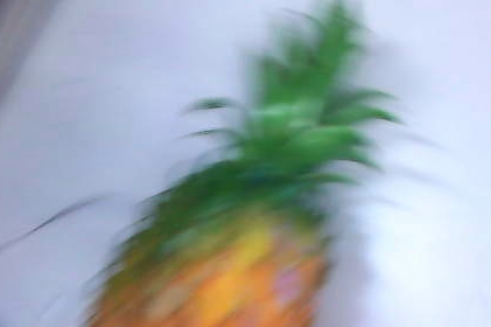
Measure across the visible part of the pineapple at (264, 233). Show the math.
Physical size ≈ 8.6 cm
Endpoints: (168, 190), (327, 262)
Size in the image = √((327 − 168)² + (262 − 190)²) = 175 px
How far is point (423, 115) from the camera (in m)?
0.305
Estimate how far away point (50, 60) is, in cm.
44.6
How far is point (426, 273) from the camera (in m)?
0.279
